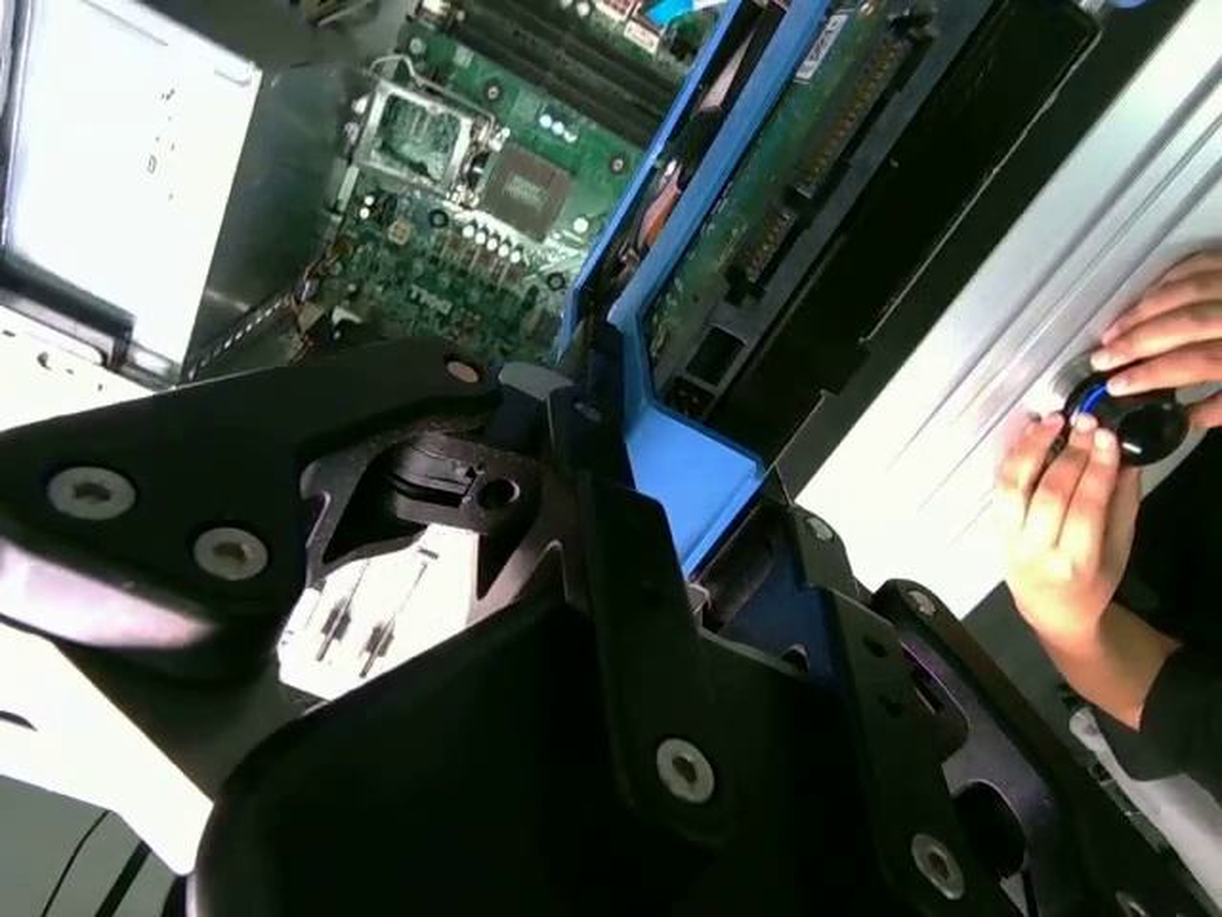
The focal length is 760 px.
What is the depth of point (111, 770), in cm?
6.5
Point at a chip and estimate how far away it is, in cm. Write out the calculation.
Position in the image: (527, 190)
Edge pixels: (492, 174), (559, 210)
Size in the image = √((559 − 492)² + (210 − 174)²) = 76 px
Real size ≈ 4.1 cm
Depth = focal length × real size ÷ size in the image = 760 × 4.1 ÷ 76 = 41.0 cm
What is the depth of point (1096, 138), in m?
0.411
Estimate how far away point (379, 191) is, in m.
0.418
